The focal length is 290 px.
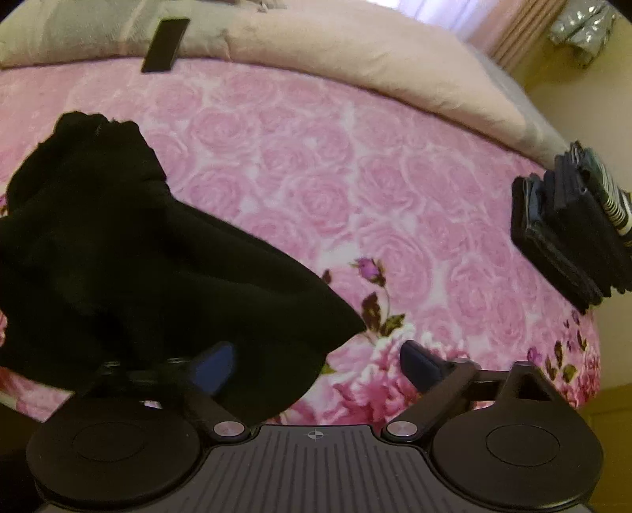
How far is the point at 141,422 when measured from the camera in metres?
0.05

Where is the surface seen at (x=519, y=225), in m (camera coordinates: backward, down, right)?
(-0.523, -0.108, 0.471)

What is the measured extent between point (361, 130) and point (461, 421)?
557 mm

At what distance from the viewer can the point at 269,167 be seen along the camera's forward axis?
0.41 m

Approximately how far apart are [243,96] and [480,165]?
585 millimetres

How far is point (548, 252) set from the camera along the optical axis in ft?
1.64

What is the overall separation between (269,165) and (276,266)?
20.0cm

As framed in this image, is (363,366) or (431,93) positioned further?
(431,93)

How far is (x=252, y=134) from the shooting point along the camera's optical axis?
0.43 metres

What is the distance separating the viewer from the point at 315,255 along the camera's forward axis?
1.250 feet

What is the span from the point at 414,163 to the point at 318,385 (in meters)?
0.45

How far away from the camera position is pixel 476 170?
1.934ft

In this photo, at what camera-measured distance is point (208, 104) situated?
0.43 meters

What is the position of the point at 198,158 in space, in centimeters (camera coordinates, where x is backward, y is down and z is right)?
(-38.7, -17.4, -17.1)

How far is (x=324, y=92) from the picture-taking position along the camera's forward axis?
531 millimetres

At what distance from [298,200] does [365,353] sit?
0.756ft

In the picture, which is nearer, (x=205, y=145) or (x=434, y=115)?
(x=205, y=145)

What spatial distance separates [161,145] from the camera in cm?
37.8

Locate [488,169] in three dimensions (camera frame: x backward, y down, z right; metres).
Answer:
(-0.613, -0.271, 0.458)

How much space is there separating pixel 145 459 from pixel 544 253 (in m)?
0.73
